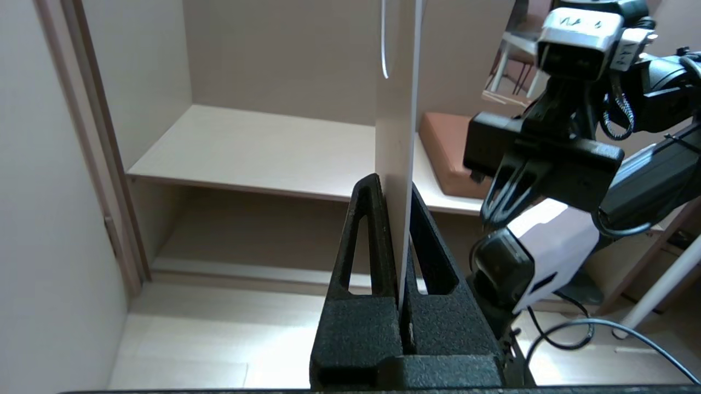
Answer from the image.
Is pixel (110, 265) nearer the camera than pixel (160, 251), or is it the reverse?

pixel (110, 265)

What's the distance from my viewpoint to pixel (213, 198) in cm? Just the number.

135.5

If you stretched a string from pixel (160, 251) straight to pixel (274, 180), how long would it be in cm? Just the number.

46.3

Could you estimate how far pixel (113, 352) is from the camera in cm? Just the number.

89.2

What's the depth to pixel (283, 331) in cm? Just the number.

105.1

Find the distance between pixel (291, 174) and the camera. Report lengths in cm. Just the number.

101.3

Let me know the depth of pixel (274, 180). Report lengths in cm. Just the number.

97.7

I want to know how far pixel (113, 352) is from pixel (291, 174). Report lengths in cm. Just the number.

63.7

